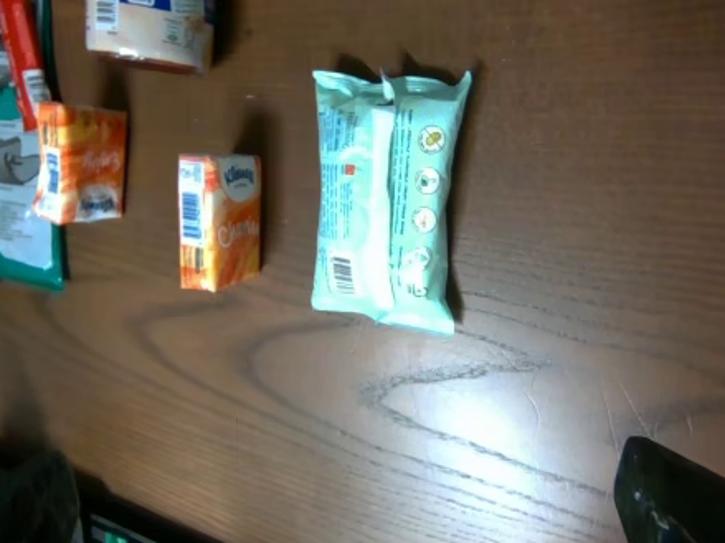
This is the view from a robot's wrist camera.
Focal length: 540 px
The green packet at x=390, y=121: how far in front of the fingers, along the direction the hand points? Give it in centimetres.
19.5 cm.

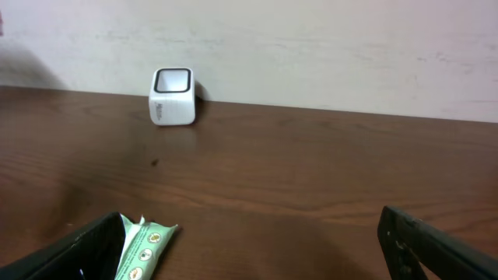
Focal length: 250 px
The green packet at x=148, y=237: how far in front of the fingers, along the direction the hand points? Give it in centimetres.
11.4 cm.

